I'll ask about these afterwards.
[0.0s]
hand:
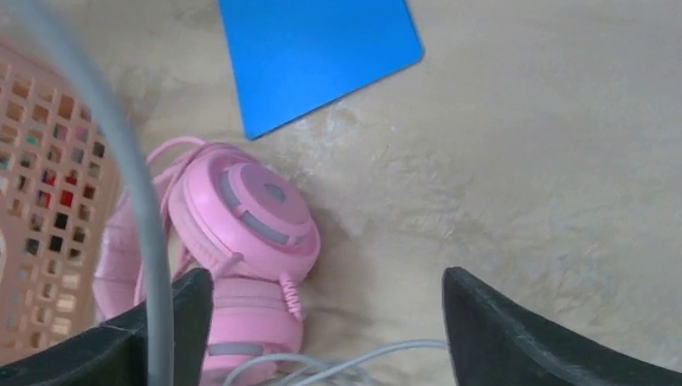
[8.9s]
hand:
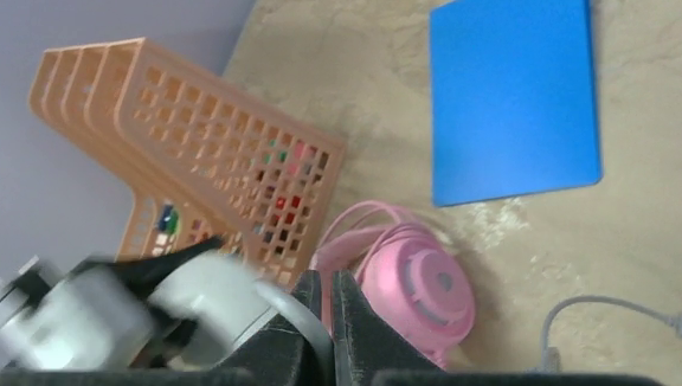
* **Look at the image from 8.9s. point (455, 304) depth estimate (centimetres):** 42.3
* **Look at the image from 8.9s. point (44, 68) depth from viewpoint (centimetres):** 65.3
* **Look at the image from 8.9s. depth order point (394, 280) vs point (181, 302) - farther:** point (394, 280)
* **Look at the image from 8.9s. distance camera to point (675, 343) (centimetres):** 35.9
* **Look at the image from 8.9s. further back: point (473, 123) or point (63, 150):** point (63, 150)
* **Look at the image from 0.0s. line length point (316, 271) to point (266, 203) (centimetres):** 7.8
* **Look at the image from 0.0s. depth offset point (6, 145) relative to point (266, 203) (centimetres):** 8.6
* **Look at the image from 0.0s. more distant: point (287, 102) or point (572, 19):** point (287, 102)
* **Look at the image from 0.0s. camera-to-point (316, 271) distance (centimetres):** 37.1
